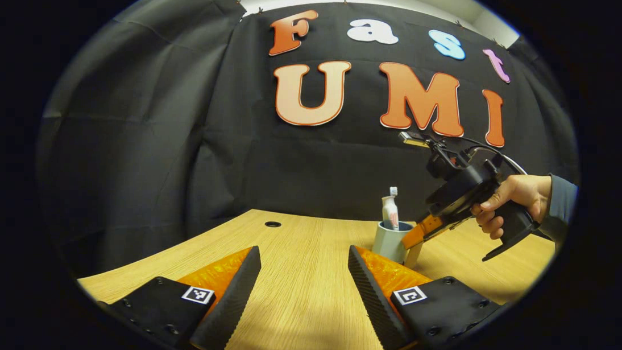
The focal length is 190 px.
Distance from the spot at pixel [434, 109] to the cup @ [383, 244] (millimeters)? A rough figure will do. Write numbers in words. Six hundred thirty-eight millimetres
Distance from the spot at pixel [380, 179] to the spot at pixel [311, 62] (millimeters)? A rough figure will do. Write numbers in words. Six hundred thirty-eight millimetres
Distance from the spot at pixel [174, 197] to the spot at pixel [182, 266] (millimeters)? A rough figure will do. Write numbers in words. Three hundred forty-two millimetres
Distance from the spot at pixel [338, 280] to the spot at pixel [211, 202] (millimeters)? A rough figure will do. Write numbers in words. Five hundred fifty-eight millimetres
